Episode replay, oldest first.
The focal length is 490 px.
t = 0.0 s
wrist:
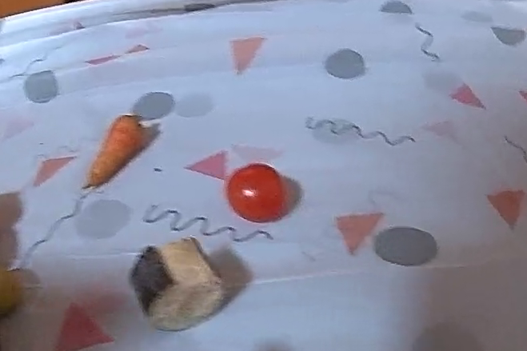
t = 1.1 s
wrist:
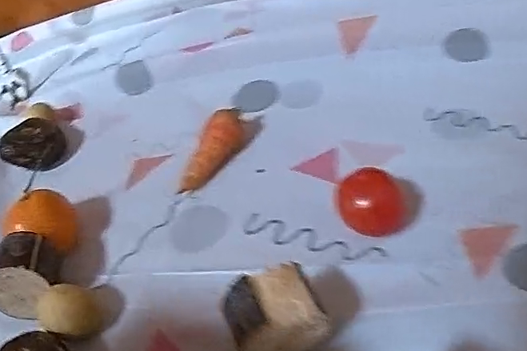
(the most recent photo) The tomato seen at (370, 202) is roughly 3.0 cm across.
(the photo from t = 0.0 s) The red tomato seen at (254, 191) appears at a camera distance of 23.7 cm.
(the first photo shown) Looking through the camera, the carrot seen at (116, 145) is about 28.2 cm away.
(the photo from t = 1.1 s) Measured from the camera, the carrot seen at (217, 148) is 26.5 cm away.
